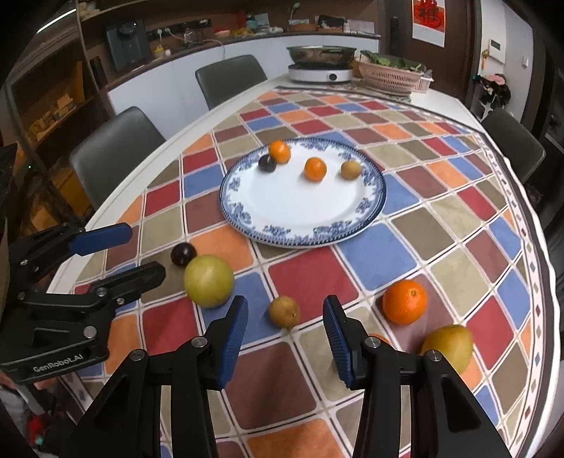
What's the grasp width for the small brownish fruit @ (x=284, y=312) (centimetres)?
Looks like 2.7 cm.
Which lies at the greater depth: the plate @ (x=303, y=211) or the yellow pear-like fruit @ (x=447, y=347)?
The plate is the farther one.
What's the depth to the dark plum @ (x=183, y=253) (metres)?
Estimated at 0.214 m.
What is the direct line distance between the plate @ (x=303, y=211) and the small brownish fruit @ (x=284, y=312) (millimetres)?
Roughly 130 mm.
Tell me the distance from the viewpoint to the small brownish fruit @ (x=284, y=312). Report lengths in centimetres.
I'd say 16.7 cm.
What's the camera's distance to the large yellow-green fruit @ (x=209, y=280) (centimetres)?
Its depth is about 17.5 cm.
